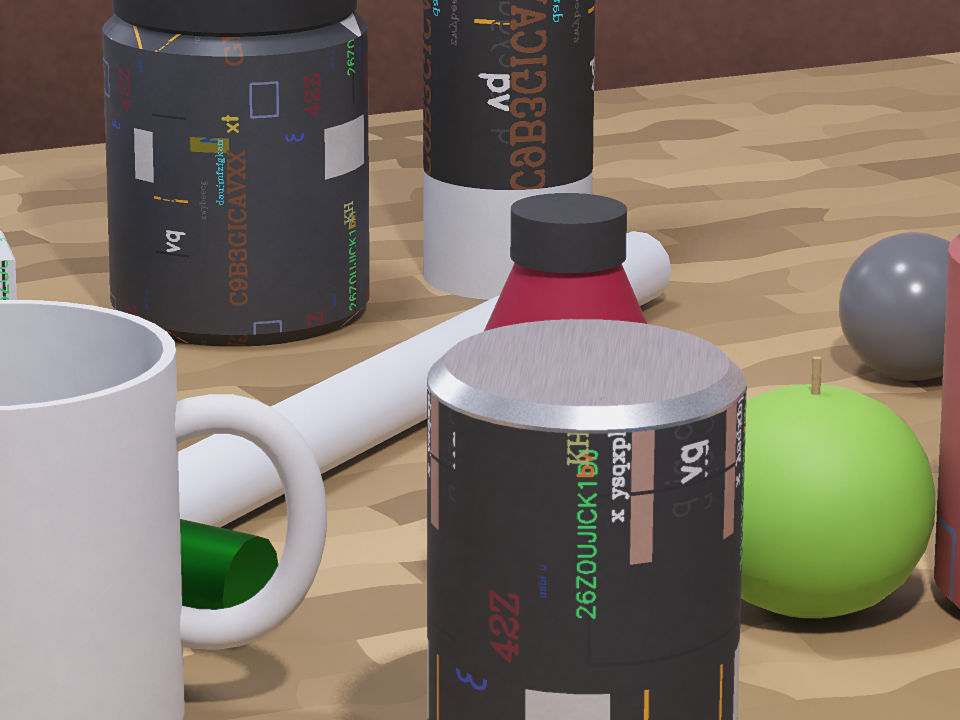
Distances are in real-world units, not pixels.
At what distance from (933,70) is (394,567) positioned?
2.141 ft

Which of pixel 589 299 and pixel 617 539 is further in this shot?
pixel 589 299

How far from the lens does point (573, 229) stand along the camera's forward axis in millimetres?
906

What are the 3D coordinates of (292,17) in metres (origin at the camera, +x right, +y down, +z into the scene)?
(-0.061, -0.112, 1.171)

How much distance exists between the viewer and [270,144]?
3.860ft

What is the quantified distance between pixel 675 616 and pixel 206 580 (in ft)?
0.58

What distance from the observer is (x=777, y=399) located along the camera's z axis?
96.1 cm

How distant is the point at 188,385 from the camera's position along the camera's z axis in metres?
1.16

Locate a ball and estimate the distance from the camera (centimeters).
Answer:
[898,306], 114.2 centimeters

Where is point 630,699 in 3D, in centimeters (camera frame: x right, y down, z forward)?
(3.4, 7.7, 81.6)

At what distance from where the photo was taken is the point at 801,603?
3.123 ft

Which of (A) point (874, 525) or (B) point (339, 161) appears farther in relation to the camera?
(B) point (339, 161)

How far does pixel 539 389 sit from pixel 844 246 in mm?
528

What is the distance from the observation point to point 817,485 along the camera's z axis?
3.079 ft

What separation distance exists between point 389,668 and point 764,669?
9.8 cm

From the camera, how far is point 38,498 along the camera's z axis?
2.772ft

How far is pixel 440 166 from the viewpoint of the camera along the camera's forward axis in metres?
1.25

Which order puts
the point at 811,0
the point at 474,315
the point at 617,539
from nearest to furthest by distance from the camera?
the point at 617,539 < the point at 474,315 < the point at 811,0
